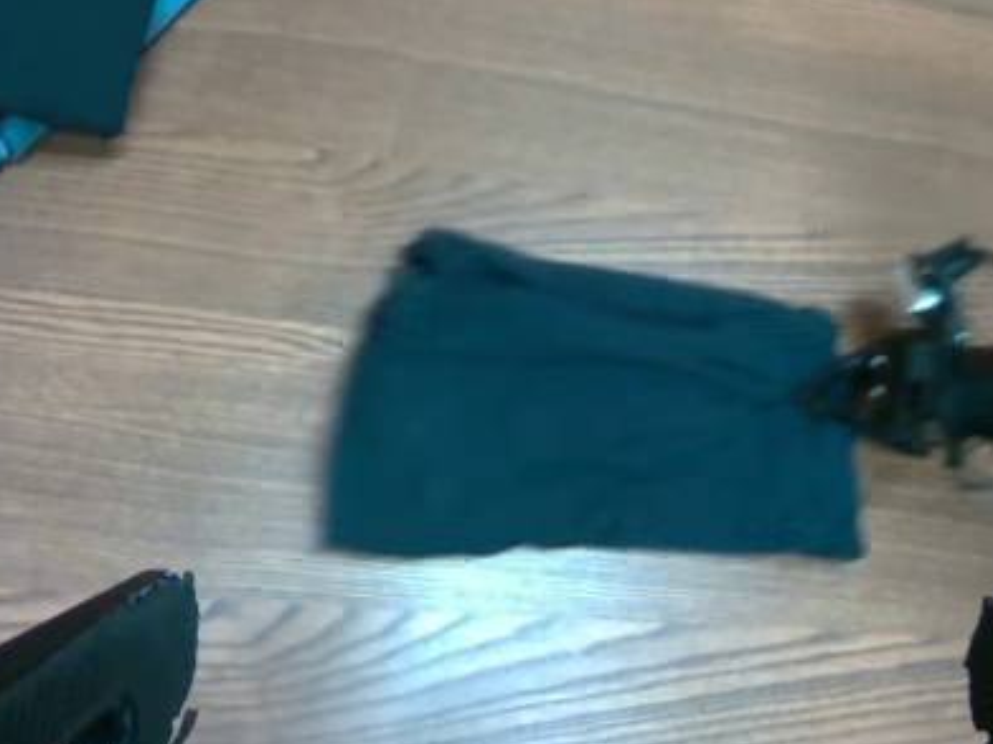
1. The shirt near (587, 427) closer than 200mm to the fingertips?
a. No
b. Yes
a. No
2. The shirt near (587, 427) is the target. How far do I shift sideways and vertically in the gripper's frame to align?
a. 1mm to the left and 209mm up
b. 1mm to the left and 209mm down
b. 1mm to the left and 209mm down
